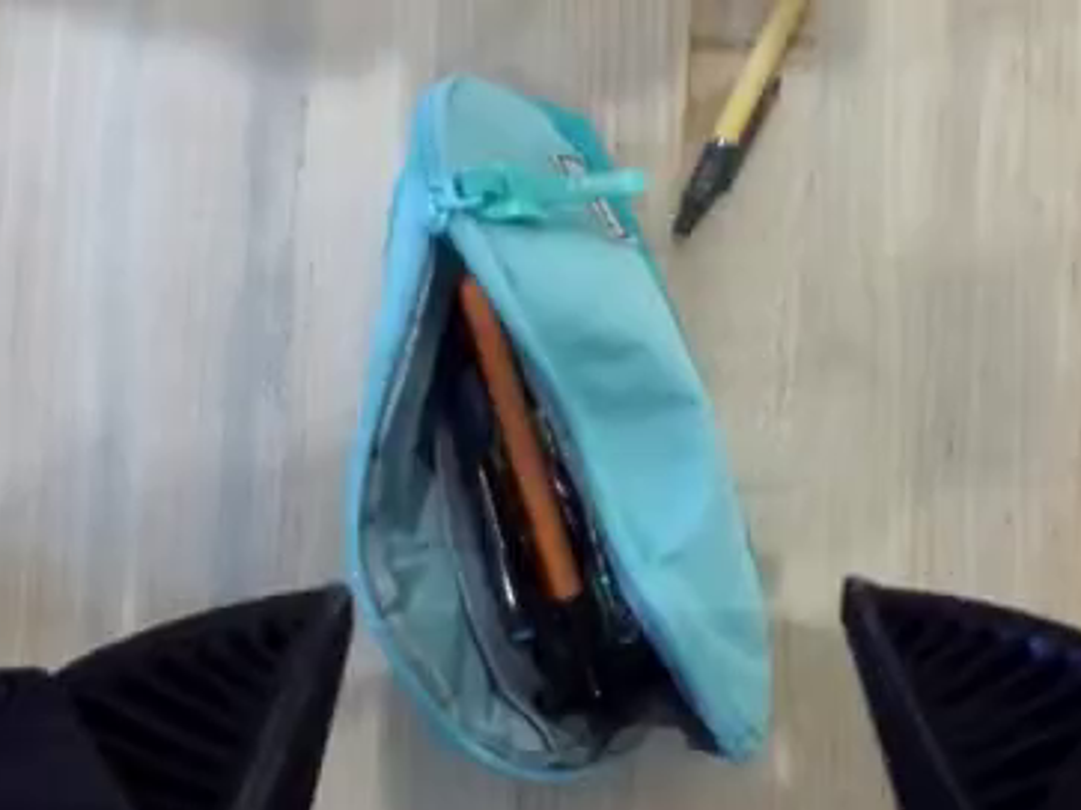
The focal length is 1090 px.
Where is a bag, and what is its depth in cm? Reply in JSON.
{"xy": [516, 221], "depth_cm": 31.1}
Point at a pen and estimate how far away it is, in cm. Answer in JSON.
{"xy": [745, 105], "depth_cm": 38.5}
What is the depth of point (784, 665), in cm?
38.8
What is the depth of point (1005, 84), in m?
0.390
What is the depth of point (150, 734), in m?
0.161
